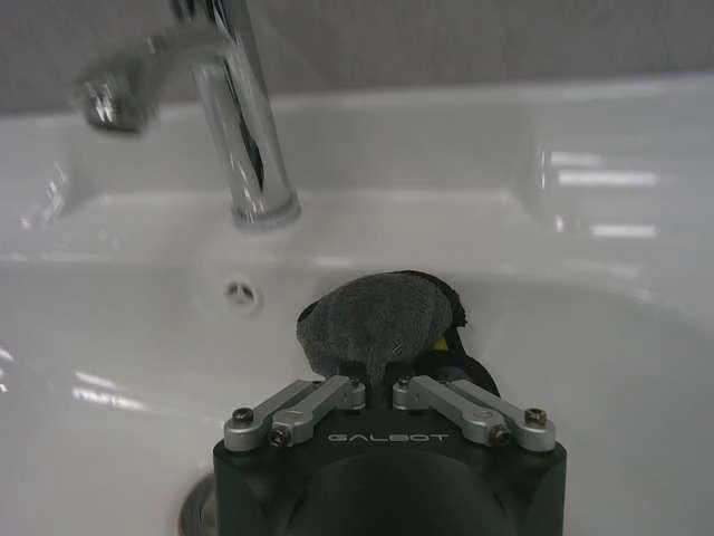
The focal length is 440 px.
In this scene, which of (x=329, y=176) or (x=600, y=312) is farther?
(x=329, y=176)

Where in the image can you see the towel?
[379, 322]

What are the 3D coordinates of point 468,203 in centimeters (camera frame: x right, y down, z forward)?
(8.3, -4.8, 30.8)

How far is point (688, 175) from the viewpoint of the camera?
0.260m

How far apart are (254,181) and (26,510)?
0.857 feet

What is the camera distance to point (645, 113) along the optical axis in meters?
0.270

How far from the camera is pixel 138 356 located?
0.325 meters

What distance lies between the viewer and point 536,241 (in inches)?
10.49

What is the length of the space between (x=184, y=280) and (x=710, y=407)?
0.297m

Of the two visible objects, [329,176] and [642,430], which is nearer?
[642,430]

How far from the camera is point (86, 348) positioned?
325 mm

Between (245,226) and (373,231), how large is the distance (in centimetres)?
9.1

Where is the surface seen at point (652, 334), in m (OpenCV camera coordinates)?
(0.152, 0.032, 0.218)

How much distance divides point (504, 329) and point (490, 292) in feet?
0.081

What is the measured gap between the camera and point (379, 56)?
0.307 metres

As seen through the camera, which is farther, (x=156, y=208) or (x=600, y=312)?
(x=156, y=208)

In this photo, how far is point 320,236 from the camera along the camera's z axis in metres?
0.295

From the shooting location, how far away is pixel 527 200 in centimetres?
29.6
